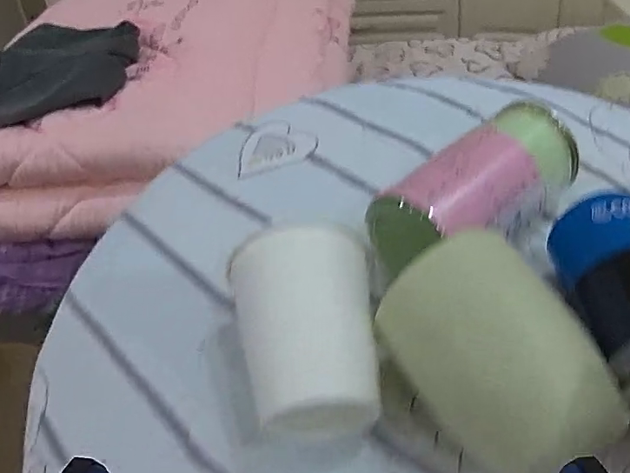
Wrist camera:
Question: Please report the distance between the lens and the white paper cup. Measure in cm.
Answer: 22.7

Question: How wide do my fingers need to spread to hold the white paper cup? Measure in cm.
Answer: 5.6

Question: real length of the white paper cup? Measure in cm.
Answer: 9.3

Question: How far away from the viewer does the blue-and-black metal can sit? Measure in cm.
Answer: 22.4

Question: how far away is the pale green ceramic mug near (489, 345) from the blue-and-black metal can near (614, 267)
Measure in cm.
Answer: 8.4

